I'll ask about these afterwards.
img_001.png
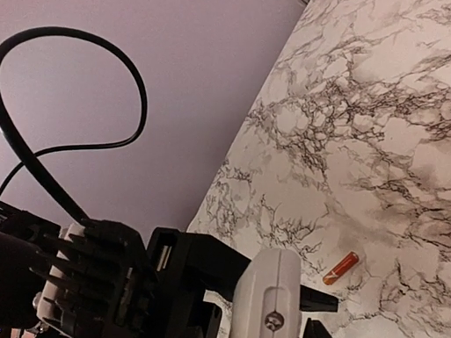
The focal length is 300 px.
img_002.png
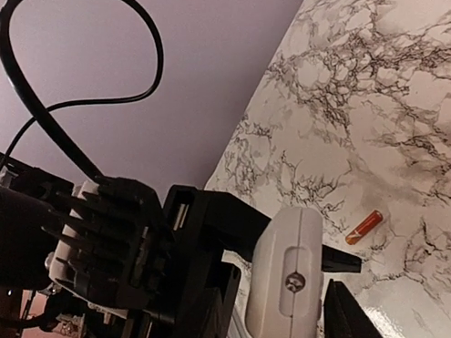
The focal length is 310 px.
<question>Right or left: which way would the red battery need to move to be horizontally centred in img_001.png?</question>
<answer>left</answer>
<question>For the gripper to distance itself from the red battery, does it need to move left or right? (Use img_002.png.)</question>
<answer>left</answer>
